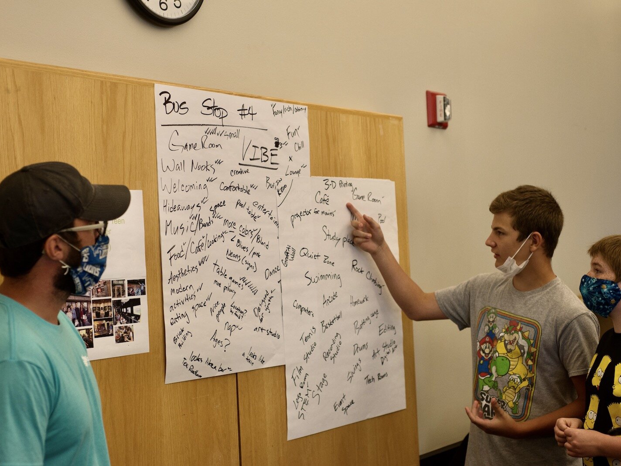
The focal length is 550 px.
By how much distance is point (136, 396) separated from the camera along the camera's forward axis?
64.0 inches

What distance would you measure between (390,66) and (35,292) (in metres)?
1.93

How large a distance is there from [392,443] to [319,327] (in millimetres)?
648

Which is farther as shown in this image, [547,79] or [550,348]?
[547,79]

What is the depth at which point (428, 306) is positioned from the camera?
2290 mm

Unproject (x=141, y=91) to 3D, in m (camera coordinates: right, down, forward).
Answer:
(-0.51, -0.43, 1.67)

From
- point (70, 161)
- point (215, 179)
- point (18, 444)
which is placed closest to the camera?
point (18, 444)

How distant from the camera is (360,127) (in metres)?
2.28

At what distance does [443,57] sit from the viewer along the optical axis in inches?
112

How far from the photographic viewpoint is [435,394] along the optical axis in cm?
272

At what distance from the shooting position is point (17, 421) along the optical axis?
39.8 inches

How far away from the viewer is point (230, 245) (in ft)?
6.07

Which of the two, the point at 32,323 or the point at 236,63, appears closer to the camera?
the point at 32,323

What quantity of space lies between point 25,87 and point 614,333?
1.88 m

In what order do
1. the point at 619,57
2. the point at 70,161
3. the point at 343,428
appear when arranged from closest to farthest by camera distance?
the point at 70,161 < the point at 343,428 < the point at 619,57

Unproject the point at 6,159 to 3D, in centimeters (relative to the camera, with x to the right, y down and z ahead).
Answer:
(-79, -19, 143)

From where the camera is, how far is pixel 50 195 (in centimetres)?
114

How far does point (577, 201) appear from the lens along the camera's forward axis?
3.66m

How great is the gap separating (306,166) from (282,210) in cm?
21

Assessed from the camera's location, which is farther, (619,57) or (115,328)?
(619,57)

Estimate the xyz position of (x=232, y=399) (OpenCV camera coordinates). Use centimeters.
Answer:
(-26, 55, 183)

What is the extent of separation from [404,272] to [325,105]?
77cm

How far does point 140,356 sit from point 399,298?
109 cm
